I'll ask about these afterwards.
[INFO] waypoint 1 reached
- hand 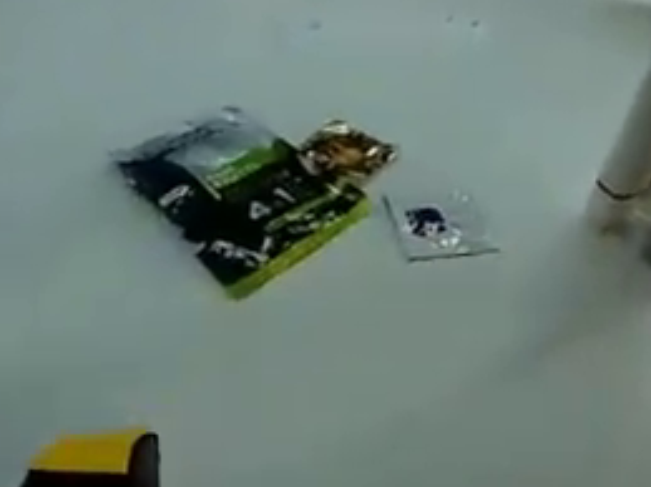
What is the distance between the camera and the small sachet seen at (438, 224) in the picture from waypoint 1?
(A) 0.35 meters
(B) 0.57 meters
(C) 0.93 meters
A
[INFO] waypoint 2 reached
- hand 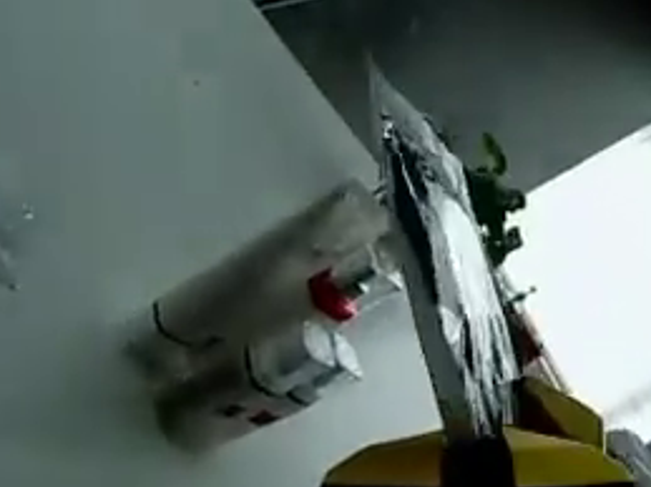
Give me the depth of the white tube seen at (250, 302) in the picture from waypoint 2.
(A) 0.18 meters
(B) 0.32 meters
B
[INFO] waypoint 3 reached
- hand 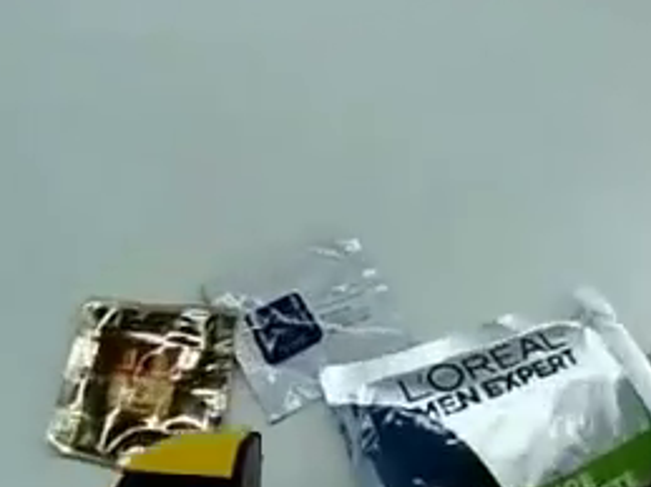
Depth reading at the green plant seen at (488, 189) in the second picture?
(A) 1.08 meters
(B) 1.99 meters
A
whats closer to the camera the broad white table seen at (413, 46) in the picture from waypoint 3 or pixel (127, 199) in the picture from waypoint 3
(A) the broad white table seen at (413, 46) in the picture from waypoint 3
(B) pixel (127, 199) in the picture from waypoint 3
B
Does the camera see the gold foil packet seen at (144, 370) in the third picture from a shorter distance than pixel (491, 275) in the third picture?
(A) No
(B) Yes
B
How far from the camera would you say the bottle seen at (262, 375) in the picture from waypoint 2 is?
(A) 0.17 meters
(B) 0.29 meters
B
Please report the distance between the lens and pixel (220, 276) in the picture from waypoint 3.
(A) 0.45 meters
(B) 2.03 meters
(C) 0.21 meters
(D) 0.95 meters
C
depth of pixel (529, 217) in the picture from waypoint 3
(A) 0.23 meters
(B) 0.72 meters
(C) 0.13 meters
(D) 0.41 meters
A
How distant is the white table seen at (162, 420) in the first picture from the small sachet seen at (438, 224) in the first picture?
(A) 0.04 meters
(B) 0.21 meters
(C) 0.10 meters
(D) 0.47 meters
B
